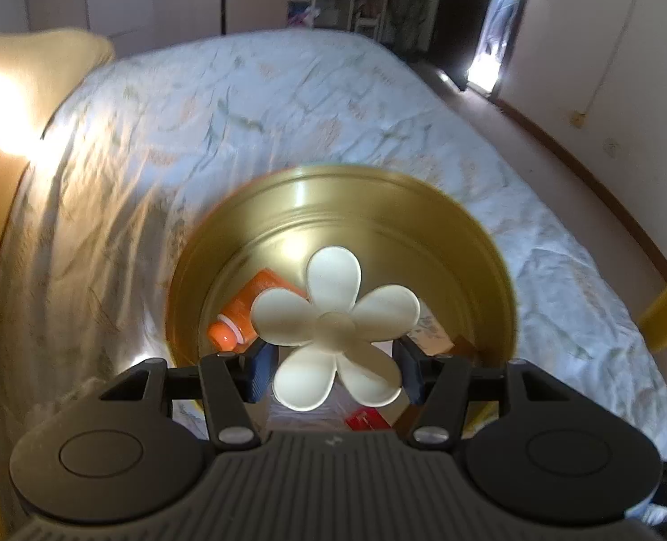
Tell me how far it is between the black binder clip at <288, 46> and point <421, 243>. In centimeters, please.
not in this picture
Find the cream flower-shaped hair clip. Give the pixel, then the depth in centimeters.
<333, 323>, 13.8 cm
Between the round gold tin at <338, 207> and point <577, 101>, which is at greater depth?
point <577, 101>
